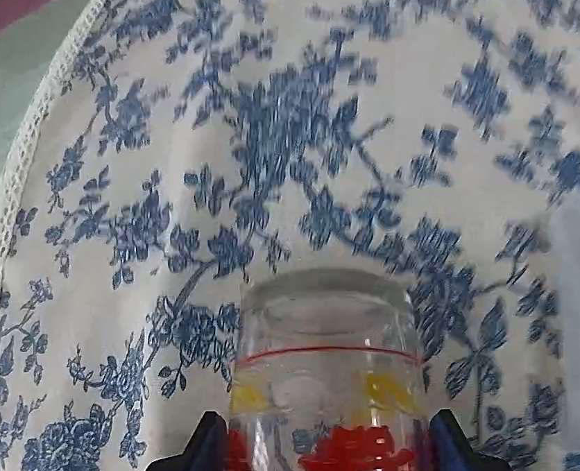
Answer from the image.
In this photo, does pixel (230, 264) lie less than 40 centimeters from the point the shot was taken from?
yes
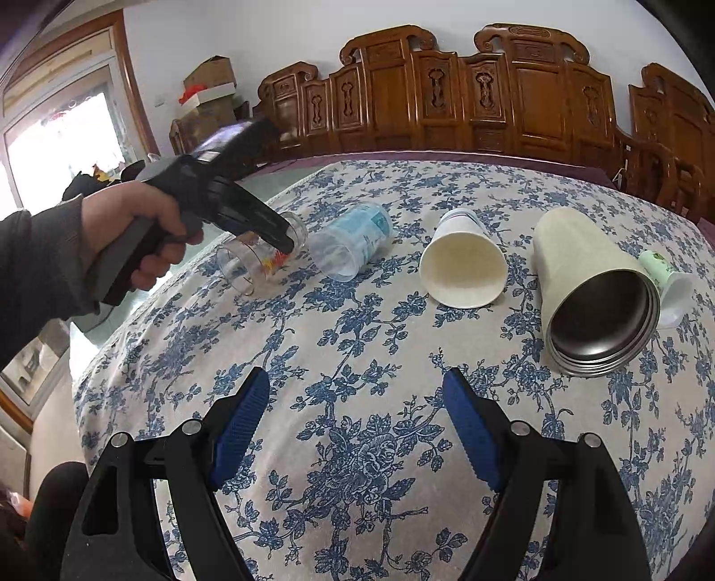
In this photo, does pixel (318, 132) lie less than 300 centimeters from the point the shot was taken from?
yes
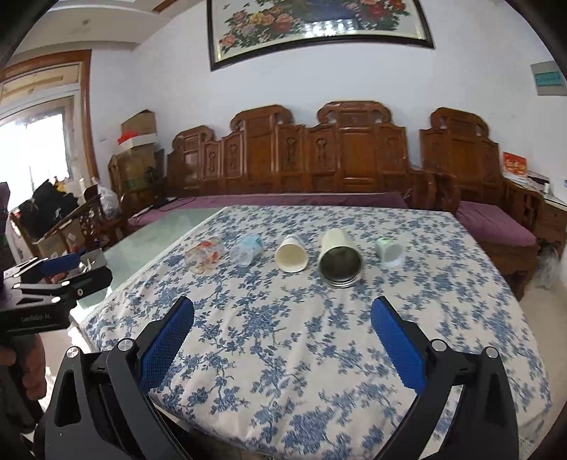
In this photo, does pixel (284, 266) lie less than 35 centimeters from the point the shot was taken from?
no
